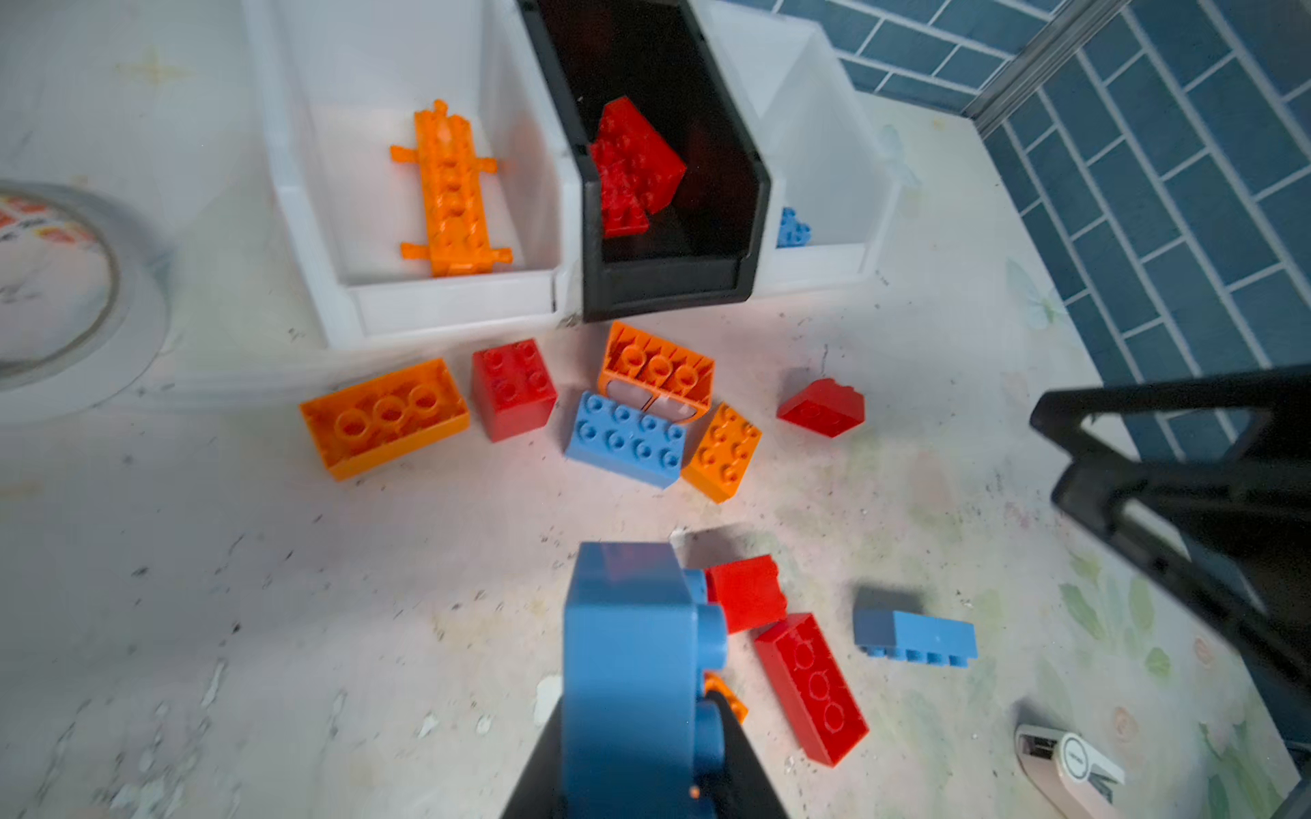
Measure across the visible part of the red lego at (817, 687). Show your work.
Real span ≈ 3.6 cm
Endpoints: (783, 705), (842, 676)
Span in pixels = √((842 − 783)² + (705 − 676)²) = 66 px
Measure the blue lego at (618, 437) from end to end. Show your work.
Real span ≈ 6.3 cm
Endpoints: (574, 423), (682, 458)
Span in pixels = √((682 − 574)² + (458 − 423)²) = 114 px
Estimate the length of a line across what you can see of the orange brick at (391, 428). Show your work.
Real span ≈ 3.6 cm
Endpoints: (372, 380), (402, 455)
Span in pixels = √((402 − 372)² + (455 − 380)²) = 81 px
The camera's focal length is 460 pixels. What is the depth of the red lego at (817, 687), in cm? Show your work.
Depth = focal length × real span ÷ span in pixels = 460 × 3.6 ÷ 66 = 25.1 cm
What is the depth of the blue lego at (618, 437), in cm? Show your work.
Depth = focal length × real span ÷ span in pixels = 460 × 6.3 ÷ 114 = 25.4 cm
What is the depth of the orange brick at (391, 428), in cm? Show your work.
Depth = focal length × real span ÷ span in pixels = 460 × 3.6 ÷ 81 = 20.4 cm
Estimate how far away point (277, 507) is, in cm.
20.4
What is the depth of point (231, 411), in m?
0.209
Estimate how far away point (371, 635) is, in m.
0.201
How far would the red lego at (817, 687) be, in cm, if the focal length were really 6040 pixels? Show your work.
Depth = focal length × real span ÷ span in pixels = 6040 × 3.6 ÷ 66 = 329.5 cm
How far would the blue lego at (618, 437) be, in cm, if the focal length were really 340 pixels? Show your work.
Depth = focal length × real span ÷ span in pixels = 340 × 6.3 ÷ 114 = 18.8 cm
